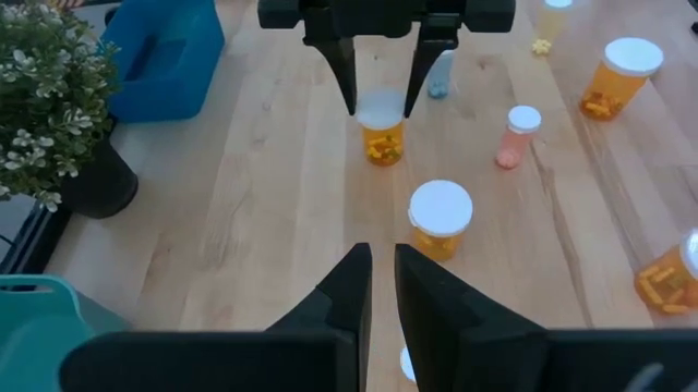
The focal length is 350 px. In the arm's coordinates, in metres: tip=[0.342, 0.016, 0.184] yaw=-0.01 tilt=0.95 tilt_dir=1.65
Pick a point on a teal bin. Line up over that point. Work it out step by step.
Teal bin: pixel (51, 319)
Spot straight below the gripper: (396, 365)
Gap right in the image ≈ -0.301 m
Gap up in the image ≈ 0.040 m
Image right, in the arm's axes = (cos(yaw), sin(yaw)) = (cos(-0.01), sin(-0.01)) = (1.000, -0.010)
Image up, in the arm's axes = (-sin(yaw), cos(yaw)) = (0.010, 1.000)
Move = gap right × image right + gap up × image up = -0.301 × (1.000, -0.010) + 0.040 × (0.010, 1.000) = (-0.301, 0.043) m
Goal = tip + move = (0.342, 0.016) + (-0.301, 0.043) = (0.041, 0.059) m
Distance to move = √((-0.301)² + 0.043²) = 0.304 m
Lined up already (within 0.02 m)? 0.304 ≥ 0.02, so no
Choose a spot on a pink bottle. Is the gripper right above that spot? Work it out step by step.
Pink bottle: pixel (525, 115)
Spot straight below the gripper: (396, 365)
Gap right in the image ≈ 0.121 m
Gap up in the image ≈ 0.177 m
Image right, in the arm's axes = (cos(yaw), sin(yaw)) = (cos(-0.01), sin(-0.01)) = (1.000, -0.010)
Image up, in the arm's axes = (-sin(yaw), cos(yaw)) = (0.010, 1.000)
Move = gap right × image right + gap up × image up = 0.121 × (1.000, -0.010) + 0.177 × (0.010, 1.000) = (0.123, 0.176) m
Goal = tip + move = (0.342, 0.016) + (0.123, 0.176) = (0.465, 0.192) m
Distance to move = √(0.123² + 0.176²) = 0.215 m
Lined up (within 0.02 m)? 0.215 ≥ 0.02, so no
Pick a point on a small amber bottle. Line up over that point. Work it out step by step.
Small amber bottle: pixel (382, 103)
Spot straight below the gripper: (396, 365)
Gap right in the image ≈ 0.003 m
Gap up in the image ≈ 0.202 m
Image right, in the arm's axes = (cos(yaw), sin(yaw)) = (cos(-0.01), sin(-0.01)) = (1.000, -0.010)
Image up, in the arm's axes = (-sin(yaw), cos(yaw)) = (0.010, 1.000)
Move = gap right × image right + gap up × image up = 0.003 × (1.000, -0.010) + 0.202 × (0.010, 1.000) = (0.005, 0.202) m
Goal = tip + move = (0.342, 0.016) + (0.005, 0.202) = (0.347, 0.218) m
Distance to move = √(0.005² + 0.202²) = 0.202 m
Lined up already (within 0.02 m)? 0.202 ≥ 0.02, so no
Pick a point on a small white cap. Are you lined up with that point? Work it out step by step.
Small white cap: pixel (440, 212)
Spot straight below the gripper: (396, 365)
Gap right in the image ≈ 0.039 m
Gap up in the image ≈ 0.088 m
Image right, in the arm's axes = (cos(yaw), sin(yaw)) = (cos(-0.01), sin(-0.01)) = (1.000, -0.010)
Image up, in the arm's axes = (-sin(yaw), cos(yaw)) = (0.010, 1.000)
Move = gap right × image right + gap up × image up = 0.039 × (1.000, -0.010) + 0.088 × (0.010, 1.000) = (0.040, 0.088) m
Goal = tip + move = (0.342, 0.016) + (0.040, 0.088) = (0.382, 0.104) m
Distance to move = √(0.040² + 0.088²) = 0.097 m
Lined up (within 0.02 m)? 0.097 ≥ 0.02, so no
